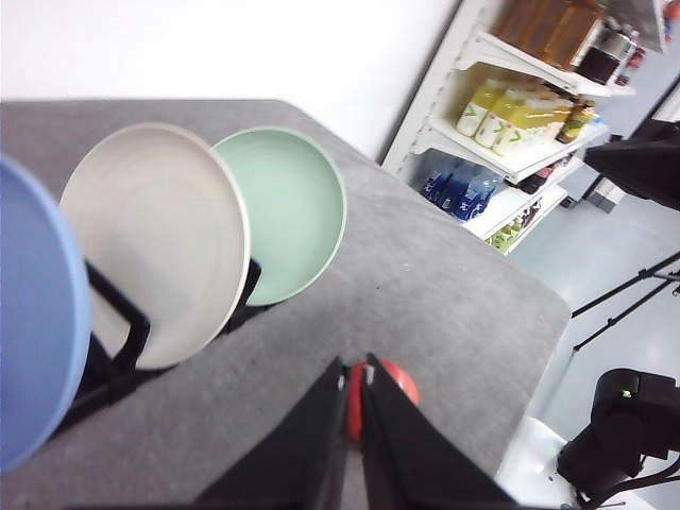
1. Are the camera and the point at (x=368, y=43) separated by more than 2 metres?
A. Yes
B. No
B
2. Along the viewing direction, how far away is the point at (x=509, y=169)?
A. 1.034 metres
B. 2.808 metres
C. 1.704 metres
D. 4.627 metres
C
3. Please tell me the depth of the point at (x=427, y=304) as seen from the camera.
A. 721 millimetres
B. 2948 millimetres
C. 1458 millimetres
A
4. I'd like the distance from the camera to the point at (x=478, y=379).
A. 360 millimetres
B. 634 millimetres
B
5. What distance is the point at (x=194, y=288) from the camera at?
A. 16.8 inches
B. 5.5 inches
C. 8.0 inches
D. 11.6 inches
A
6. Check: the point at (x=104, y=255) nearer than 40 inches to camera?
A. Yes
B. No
A
